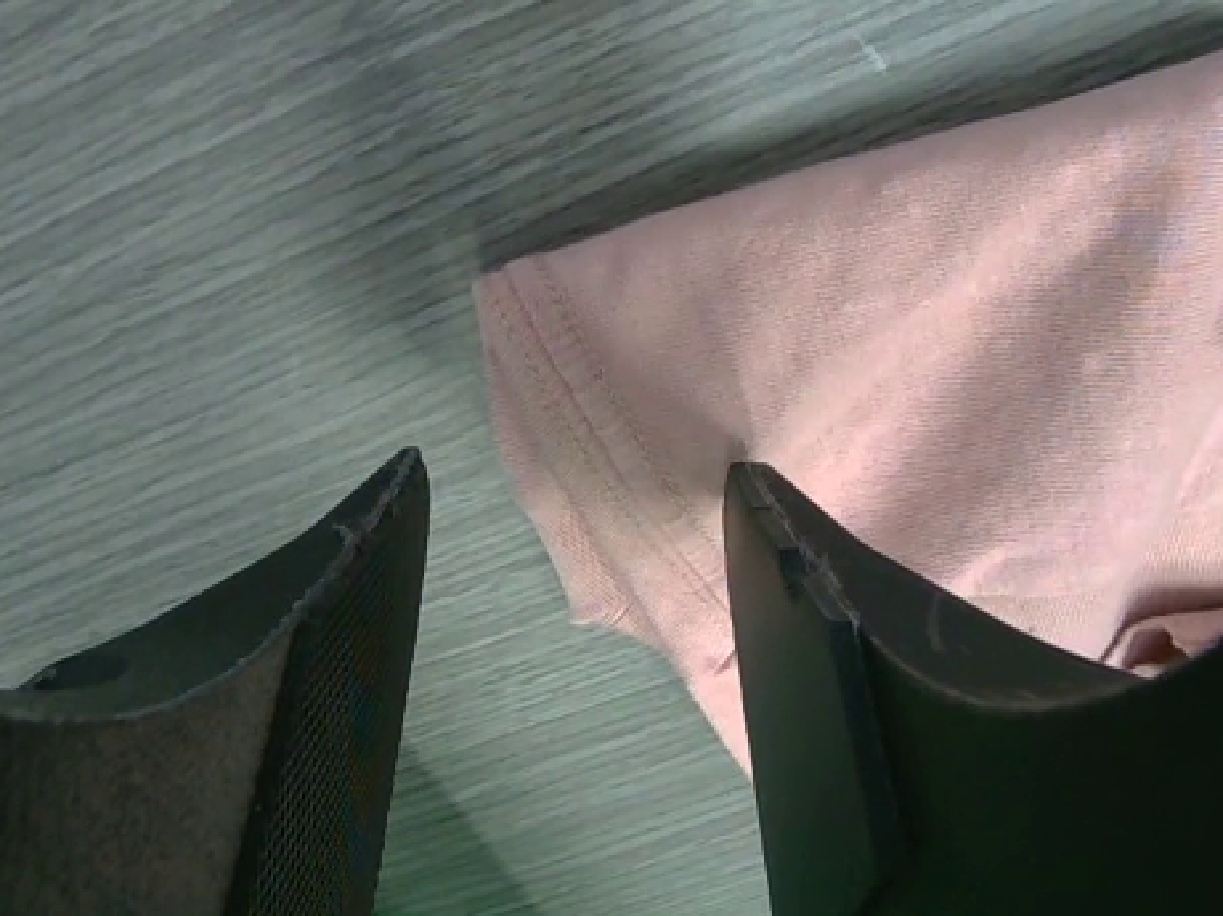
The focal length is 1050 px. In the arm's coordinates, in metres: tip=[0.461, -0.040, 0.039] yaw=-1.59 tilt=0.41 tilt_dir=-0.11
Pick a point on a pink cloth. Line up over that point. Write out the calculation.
Pink cloth: at (1102, 354)
Where the gripper would land: (583, 459)
Offset right in the picture ≈ 0.071 m
Offset up in the picture ≈ 0.019 m
Picture right, in the arm's axes = (cos(yaw), sin(yaw)) = (cos(-1.59), sin(-1.59)) = (-0.019, -1.000)
Picture up, in the arm's axes = (-sin(yaw), cos(yaw)) = (1.000, -0.019)
Move = offset right × picture right + offset up × picture up = 0.071 × (-0.019, -1.000) + 0.019 × (1.000, -0.019) = (0.018, -0.071) m
Target = tip + move = (0.461, -0.040) + (0.018, -0.071) = (0.479, -0.111) m
Length of the move = √(0.018² + (-0.071)²) = 0.073 m
Already lined up (within 0.02 m)? 0.073 ≥ 0.02, so no
